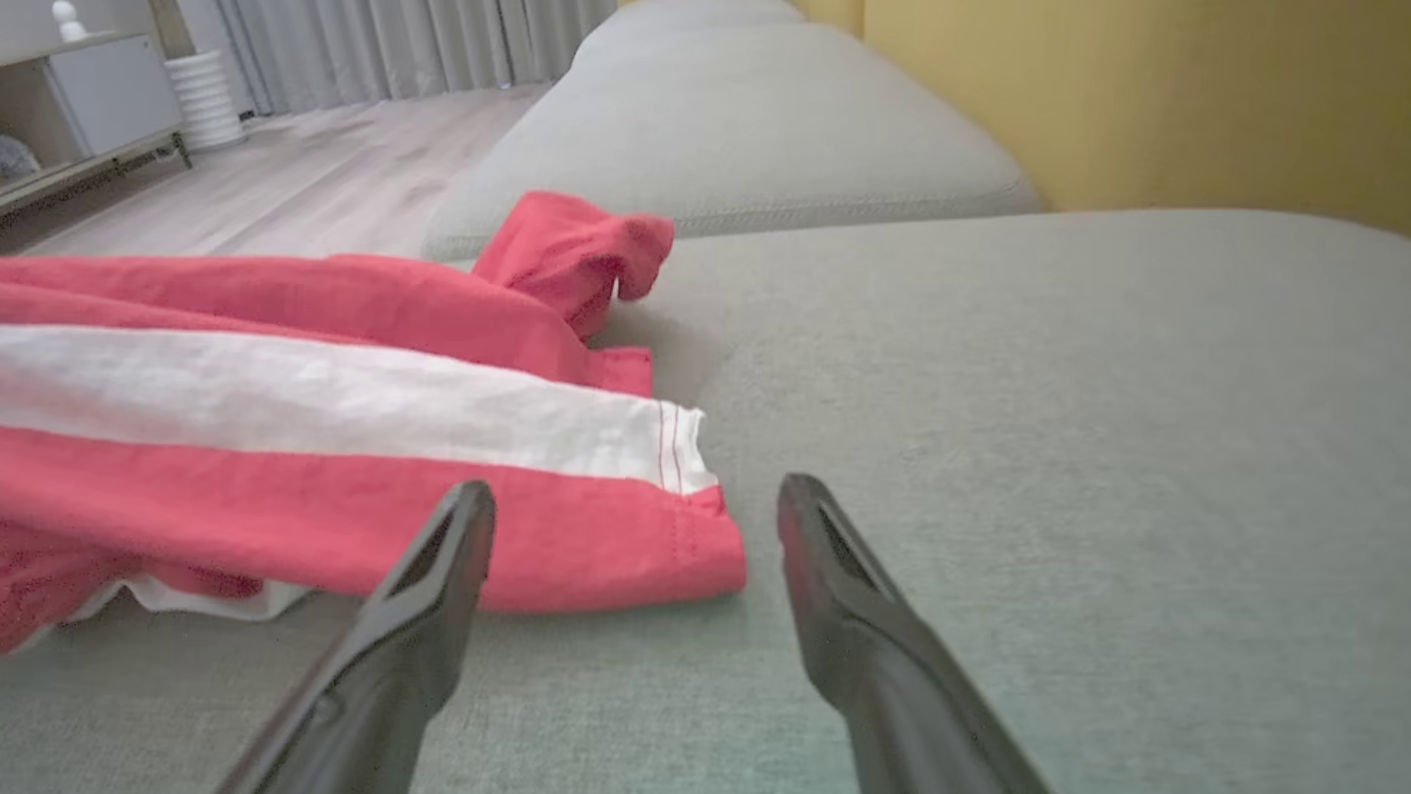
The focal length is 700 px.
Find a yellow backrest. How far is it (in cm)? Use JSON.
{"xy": [1226, 39], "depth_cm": 44.9}
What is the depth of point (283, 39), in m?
3.409
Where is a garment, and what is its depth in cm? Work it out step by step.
Position in the image: (44, 427)
Edge pixels: (210, 258), (232, 598)
Size in pixels = sqrt((232 - 210)^2 + (598 - 258)^2) = 341 px
Actual size ≈ 10.0 cm
Distance = focal length * actual size / size in pixels = 700 * 10.0 / 341 = 20.5 cm
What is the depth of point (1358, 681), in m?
0.153
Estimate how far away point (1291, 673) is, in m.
0.157
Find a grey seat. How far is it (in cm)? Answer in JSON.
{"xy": [1161, 424], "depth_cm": 22.6}
